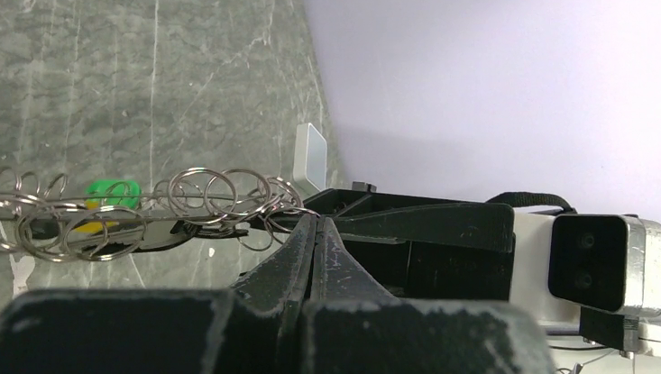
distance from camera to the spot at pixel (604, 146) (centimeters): 66.7
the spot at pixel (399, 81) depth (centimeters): 76.9
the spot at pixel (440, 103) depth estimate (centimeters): 74.9
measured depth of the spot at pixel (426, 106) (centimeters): 76.1
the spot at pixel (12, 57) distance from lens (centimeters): 26.3
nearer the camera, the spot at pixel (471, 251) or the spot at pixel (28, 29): spot at pixel (471, 251)
